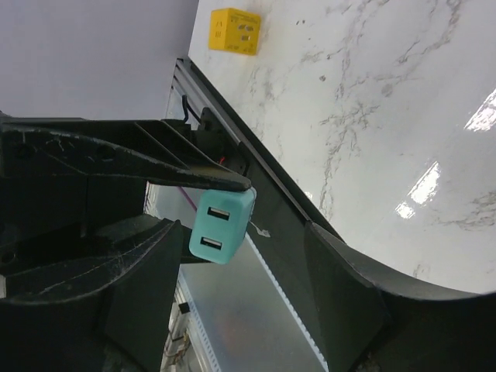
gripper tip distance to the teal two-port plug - 1 inch
